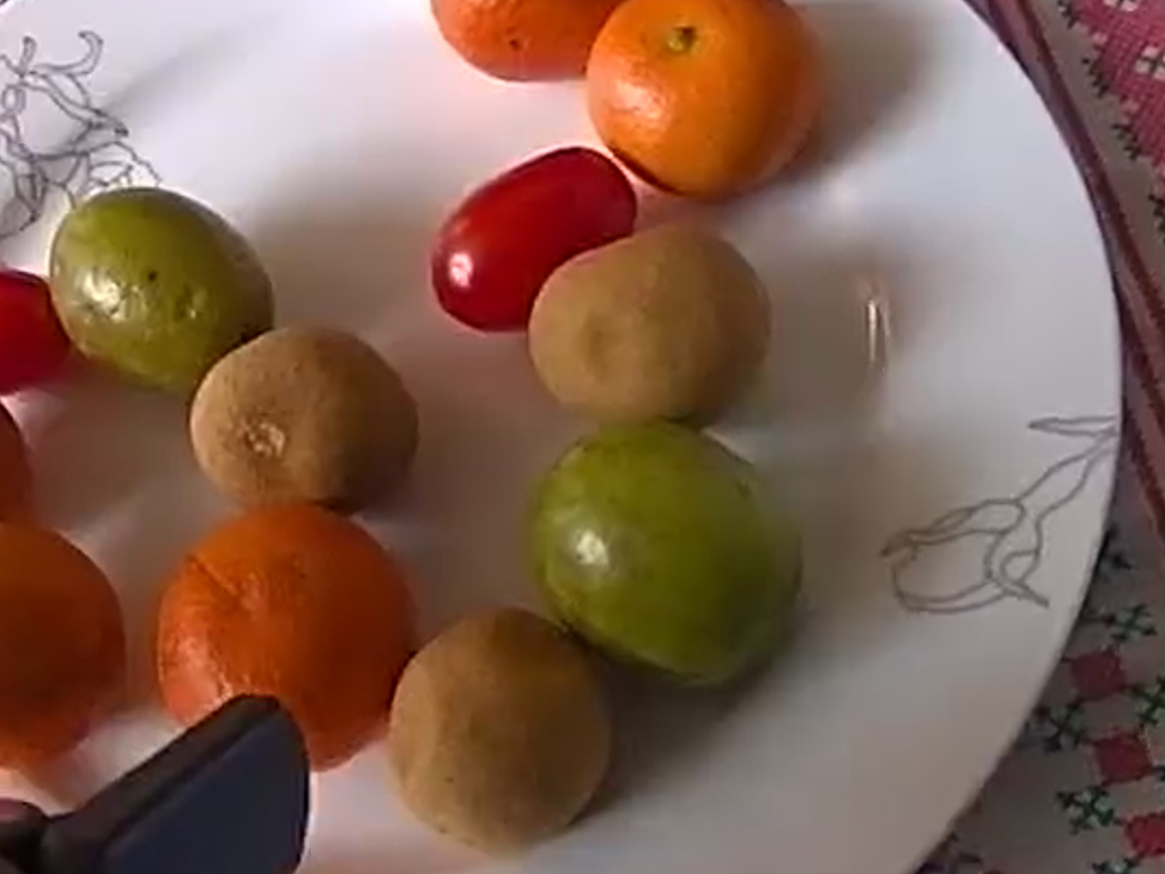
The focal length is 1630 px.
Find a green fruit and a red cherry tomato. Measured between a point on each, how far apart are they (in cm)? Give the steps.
Green fruit: pixel (666, 553), depth ≈ 17.9 cm
Red cherry tomato: pixel (568, 201), depth ≈ 21.7 cm
Gap across the image ≈ 4.5 cm
Depth gap = 21.7 - 17.9 = 3.8 cm
Straight-line distance = √(gap across the image² + depth gap²) = √(4.5² + 3.8²) = 5.9 cm
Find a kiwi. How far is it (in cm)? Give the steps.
Location: (653, 327)
Opposite edges: (531, 322), (770, 322)
Size in pixels = 770 - 531 = 239 px
Actual size ≈ 3.0 cm
Depth = focal length · actual size / size in pixels = 1630 · 3.0 / 239 = 20.5 cm
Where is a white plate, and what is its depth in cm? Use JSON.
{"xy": [242, 53], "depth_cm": 25.6}
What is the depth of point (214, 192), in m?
0.244
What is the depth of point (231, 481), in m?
0.197
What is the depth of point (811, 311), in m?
0.223
